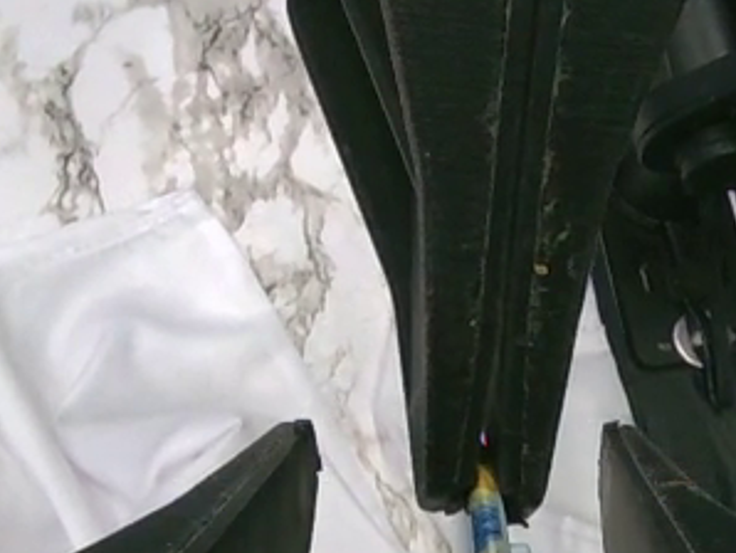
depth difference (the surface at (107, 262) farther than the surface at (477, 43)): 37 cm
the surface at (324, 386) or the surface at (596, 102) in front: the surface at (596, 102)
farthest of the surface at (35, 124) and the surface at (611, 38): the surface at (35, 124)
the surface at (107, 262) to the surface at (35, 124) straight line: 8 cm
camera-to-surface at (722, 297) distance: 46 cm
